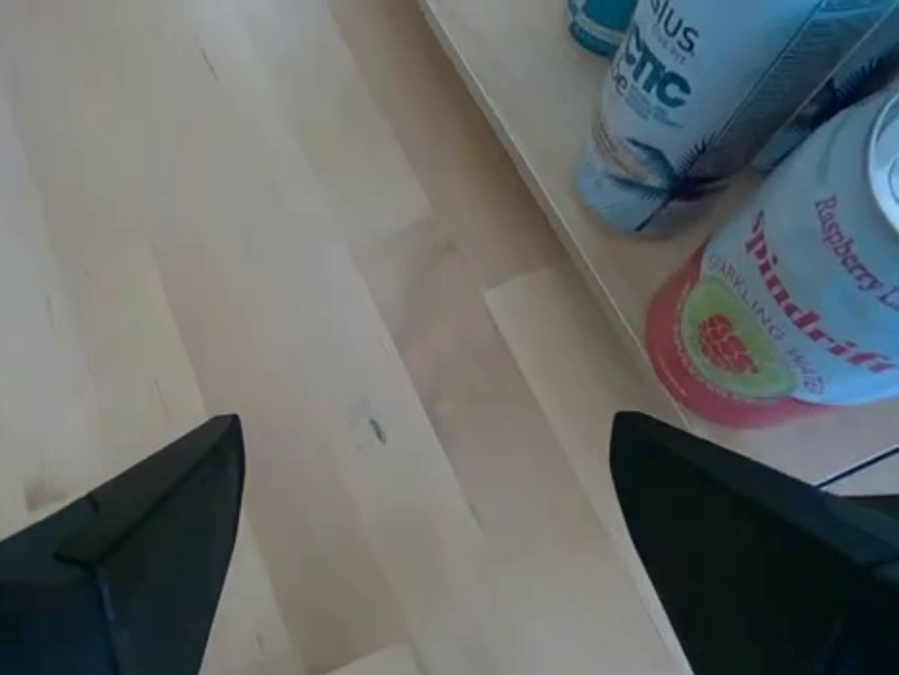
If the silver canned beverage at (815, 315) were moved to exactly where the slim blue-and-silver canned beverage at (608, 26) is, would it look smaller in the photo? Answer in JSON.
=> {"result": "yes"}
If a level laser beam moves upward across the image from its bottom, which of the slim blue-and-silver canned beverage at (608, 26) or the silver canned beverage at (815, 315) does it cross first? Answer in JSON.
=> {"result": "the silver canned beverage"}
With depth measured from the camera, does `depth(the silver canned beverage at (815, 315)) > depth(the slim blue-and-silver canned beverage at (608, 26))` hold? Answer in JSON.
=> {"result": "no"}
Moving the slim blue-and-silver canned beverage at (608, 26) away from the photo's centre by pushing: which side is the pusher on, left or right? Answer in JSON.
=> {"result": "left"}
